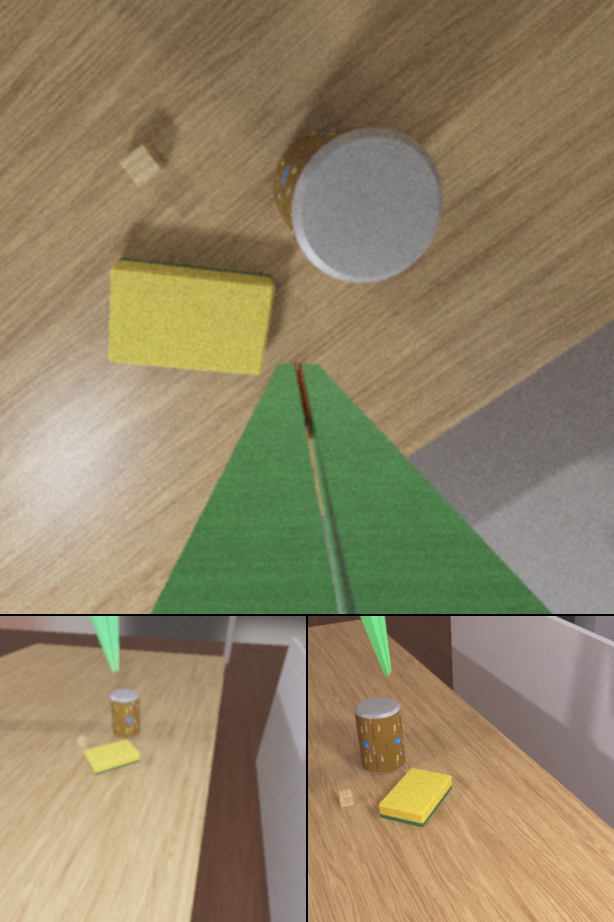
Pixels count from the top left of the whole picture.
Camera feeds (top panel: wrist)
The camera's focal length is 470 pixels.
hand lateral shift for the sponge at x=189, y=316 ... Left 6.4 cm
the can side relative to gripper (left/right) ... Right
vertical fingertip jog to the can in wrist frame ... Up 5.7 cm
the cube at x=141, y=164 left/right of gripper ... Left
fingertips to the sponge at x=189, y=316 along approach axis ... 16.0 cm
